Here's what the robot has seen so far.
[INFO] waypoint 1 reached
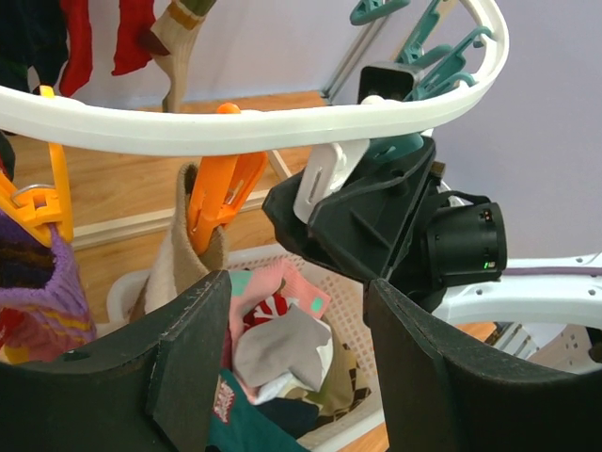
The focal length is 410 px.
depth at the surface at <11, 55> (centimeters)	40.9
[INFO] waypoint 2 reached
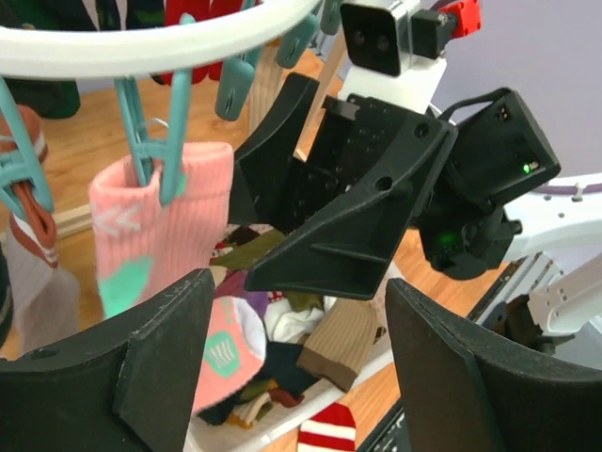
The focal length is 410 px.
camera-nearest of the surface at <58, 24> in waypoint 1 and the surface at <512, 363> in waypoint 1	surface at <512, 363> in waypoint 1
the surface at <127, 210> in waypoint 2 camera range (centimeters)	17.0
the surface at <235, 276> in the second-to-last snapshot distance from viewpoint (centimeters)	49.2
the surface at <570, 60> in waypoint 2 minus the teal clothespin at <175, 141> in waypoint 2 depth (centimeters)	54.0
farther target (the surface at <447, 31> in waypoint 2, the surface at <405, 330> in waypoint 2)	surface at <447, 31> in waypoint 2
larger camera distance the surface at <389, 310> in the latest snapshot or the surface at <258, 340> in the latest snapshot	surface at <258, 340> in the latest snapshot
